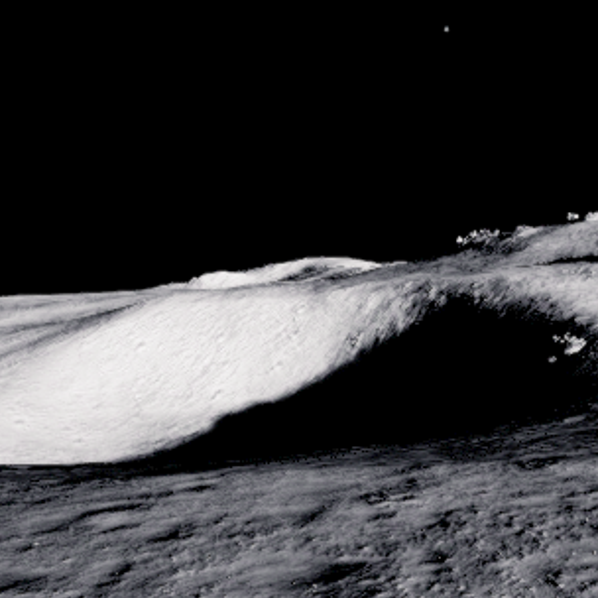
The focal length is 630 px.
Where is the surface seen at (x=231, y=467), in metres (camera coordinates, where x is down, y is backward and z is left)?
(4.02, -16.06, 1.58)

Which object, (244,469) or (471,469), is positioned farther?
(244,469)

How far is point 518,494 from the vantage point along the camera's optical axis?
1111 cm

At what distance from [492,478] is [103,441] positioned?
3036 inches

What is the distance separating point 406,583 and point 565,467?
663 centimetres

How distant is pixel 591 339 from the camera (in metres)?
53.6

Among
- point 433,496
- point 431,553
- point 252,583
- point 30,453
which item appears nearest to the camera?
point 252,583

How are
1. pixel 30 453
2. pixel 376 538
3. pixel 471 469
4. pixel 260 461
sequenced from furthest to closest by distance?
pixel 30 453
pixel 260 461
pixel 471 469
pixel 376 538

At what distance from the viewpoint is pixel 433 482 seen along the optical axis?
12276mm

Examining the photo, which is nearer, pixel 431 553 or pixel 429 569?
pixel 429 569

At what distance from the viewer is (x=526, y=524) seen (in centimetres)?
954

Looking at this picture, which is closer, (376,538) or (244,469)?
(376,538)

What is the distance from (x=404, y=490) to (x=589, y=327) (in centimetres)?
5237

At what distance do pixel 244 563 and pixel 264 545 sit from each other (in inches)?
26.4

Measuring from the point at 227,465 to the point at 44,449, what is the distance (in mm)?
70135

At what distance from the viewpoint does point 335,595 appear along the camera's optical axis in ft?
24.8

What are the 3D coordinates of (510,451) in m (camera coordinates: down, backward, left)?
(3.69, -15.62, -5.26)

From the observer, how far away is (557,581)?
7.48 meters

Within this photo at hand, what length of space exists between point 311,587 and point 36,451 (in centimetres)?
7900

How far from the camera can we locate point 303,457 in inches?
720

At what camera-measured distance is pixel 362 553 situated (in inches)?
347

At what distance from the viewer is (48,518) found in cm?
1154

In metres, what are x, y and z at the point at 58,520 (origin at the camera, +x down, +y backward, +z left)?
(3.65, -11.38, 3.99)
